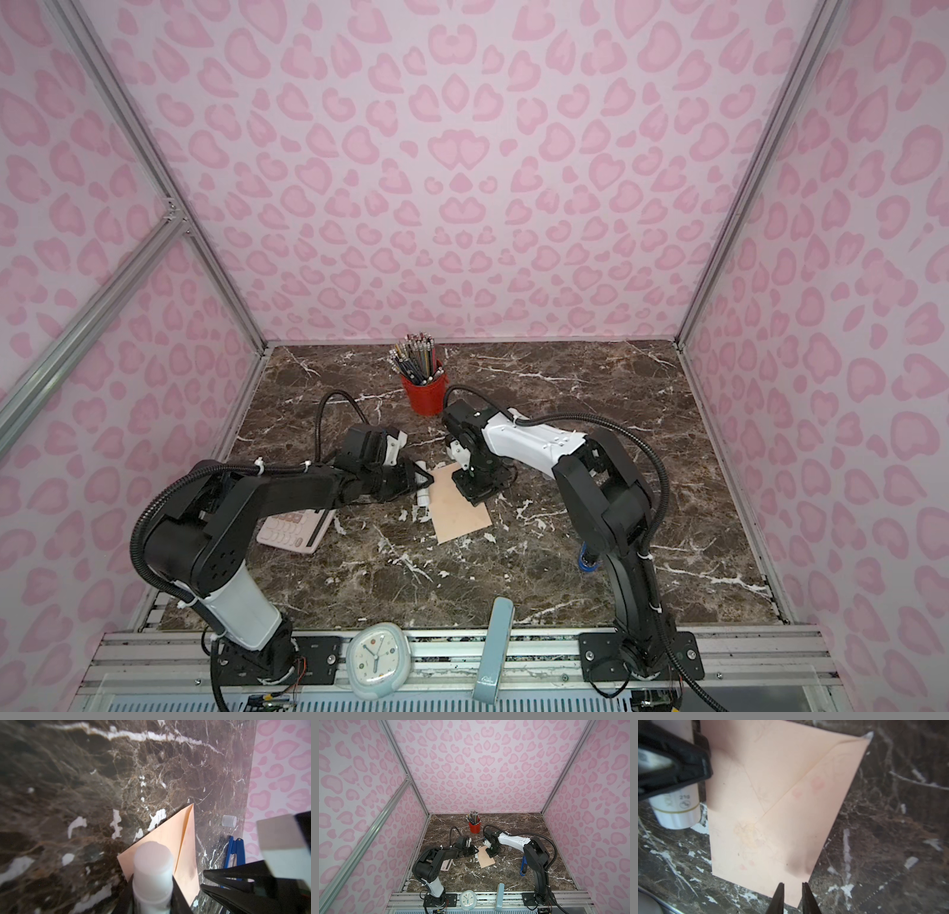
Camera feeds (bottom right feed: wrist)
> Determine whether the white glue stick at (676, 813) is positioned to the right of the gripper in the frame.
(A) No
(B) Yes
A
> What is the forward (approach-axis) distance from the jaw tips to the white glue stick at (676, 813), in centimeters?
0.6 centimeters
